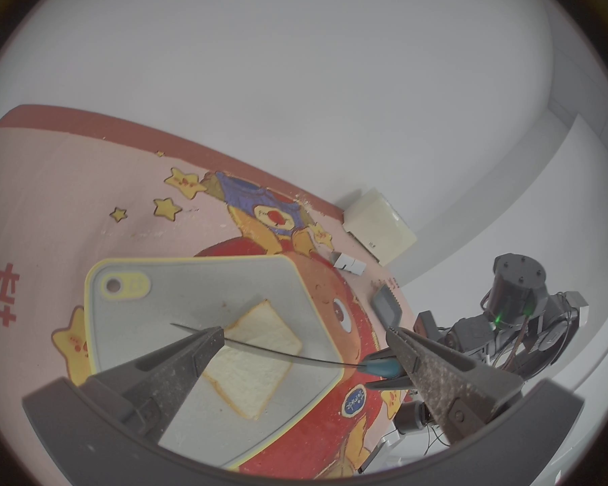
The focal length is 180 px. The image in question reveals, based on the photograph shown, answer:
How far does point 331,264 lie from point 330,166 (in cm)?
29.7

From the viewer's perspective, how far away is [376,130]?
0.43 meters

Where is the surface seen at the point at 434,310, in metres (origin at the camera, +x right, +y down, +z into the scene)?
(0.901, 0.460, 1.002)

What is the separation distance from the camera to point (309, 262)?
0.32 metres

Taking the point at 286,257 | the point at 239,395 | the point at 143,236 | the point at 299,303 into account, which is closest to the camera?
the point at 239,395

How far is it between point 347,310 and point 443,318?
1157mm

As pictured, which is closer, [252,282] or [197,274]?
[197,274]

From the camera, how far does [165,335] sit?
0.11 m

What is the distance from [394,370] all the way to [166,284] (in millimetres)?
244

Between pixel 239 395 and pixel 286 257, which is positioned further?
pixel 286 257

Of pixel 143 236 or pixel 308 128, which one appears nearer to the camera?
pixel 143 236

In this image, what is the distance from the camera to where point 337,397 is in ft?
0.58

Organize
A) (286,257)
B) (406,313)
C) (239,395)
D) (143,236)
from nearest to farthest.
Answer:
(239,395)
(143,236)
(286,257)
(406,313)

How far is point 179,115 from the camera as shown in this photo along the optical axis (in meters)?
0.24

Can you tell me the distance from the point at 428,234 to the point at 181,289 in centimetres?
144.3

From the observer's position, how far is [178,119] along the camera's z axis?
248 millimetres

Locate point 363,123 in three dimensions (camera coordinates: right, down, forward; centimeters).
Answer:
(16.1, -32.0, 40.5)

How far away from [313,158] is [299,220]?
189 mm

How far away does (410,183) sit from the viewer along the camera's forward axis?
0.69 metres

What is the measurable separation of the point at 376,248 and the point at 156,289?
0.59 m

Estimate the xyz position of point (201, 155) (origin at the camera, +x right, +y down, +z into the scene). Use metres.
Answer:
(-0.197, -0.171, 0.290)

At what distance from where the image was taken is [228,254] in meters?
0.21

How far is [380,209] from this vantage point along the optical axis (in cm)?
50.8
